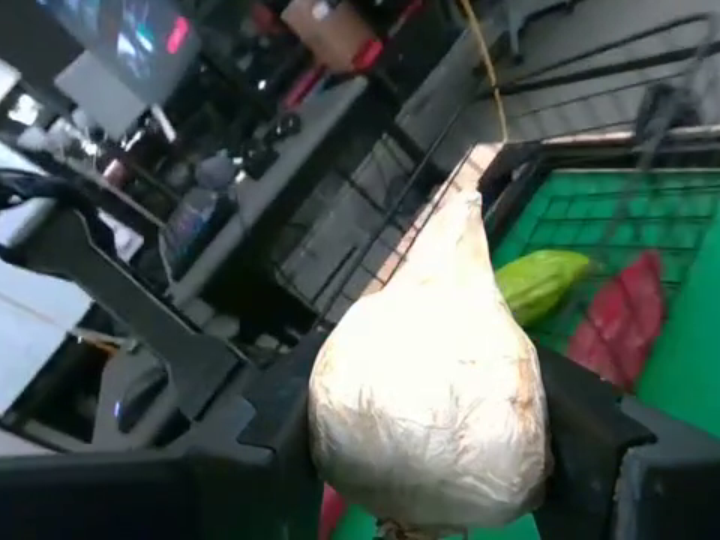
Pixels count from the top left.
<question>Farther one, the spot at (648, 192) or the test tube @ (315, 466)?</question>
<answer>not visible</answer>
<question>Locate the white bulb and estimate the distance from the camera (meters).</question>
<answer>(428, 393), 0.077m</answer>
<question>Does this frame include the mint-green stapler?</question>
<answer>no</answer>
